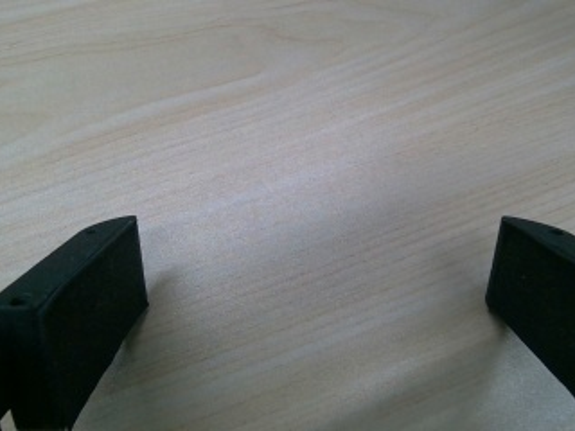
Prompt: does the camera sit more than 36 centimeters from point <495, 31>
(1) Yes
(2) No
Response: 2

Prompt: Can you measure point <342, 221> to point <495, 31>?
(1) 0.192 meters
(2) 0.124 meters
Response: 2

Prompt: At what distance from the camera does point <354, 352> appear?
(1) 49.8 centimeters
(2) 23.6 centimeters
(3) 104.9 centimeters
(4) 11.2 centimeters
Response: 4

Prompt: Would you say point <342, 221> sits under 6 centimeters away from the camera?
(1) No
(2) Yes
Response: 1

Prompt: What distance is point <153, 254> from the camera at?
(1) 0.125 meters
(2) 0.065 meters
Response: 1

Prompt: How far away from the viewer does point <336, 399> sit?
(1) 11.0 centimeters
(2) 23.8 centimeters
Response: 1

